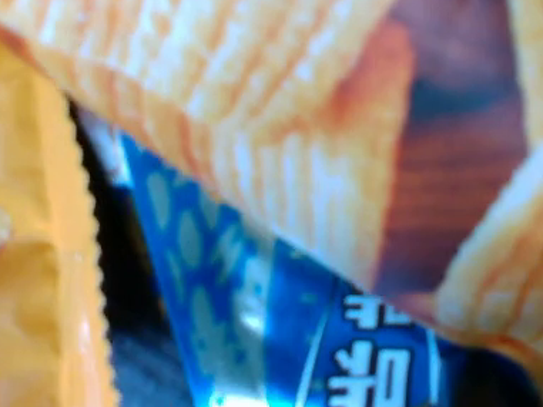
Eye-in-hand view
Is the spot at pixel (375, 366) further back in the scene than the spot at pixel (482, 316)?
Yes
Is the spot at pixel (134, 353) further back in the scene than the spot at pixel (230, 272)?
Yes
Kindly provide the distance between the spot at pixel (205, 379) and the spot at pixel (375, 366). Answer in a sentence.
The distance is about 2.5 centimetres.
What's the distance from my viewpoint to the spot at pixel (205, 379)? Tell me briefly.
13.0 centimetres from the camera.
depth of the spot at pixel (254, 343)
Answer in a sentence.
The depth is 12.7 centimetres.
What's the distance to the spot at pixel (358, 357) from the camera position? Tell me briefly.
Roughly 12.4 centimetres from the viewpoint.
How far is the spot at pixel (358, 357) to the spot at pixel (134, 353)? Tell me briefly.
Roughly 4.1 centimetres.
